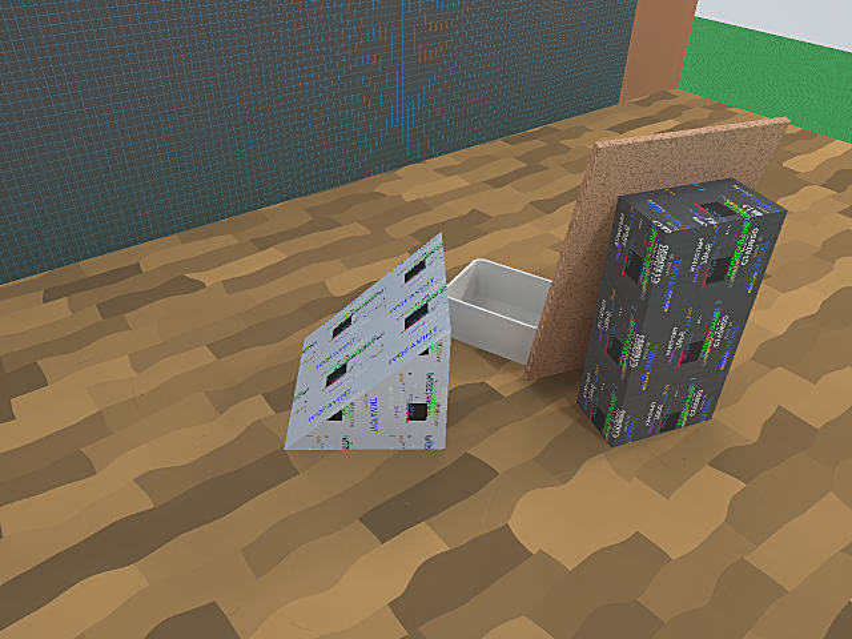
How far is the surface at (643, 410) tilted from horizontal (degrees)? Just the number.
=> 90
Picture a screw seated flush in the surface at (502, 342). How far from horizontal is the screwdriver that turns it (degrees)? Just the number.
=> 0
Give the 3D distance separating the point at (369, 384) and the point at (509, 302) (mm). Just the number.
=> 194
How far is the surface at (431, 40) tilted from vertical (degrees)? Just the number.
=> 0
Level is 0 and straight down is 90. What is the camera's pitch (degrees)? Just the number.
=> 36
